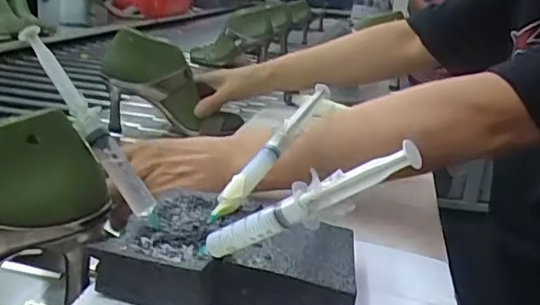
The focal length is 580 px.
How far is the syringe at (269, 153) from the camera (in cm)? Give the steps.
Edge pixels: (324, 84), (210, 221)
True span ≈ 14.8 cm
Span in the image = √((324 - 210)² + (221 - 84)²) = 178 px
Distance = focal length · true span / span in the image = 580 · 14.8 / 178 = 48.2 cm
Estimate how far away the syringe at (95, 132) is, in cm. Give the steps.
Edge pixels: (28, 26), (148, 214)
True span ≈ 15.7 cm
Span in the image = √((148 - 28)² + (214 - 26)²) = 223 px
Distance = focal length · true span / span in the image = 580 · 15.7 / 223 = 40.8 cm
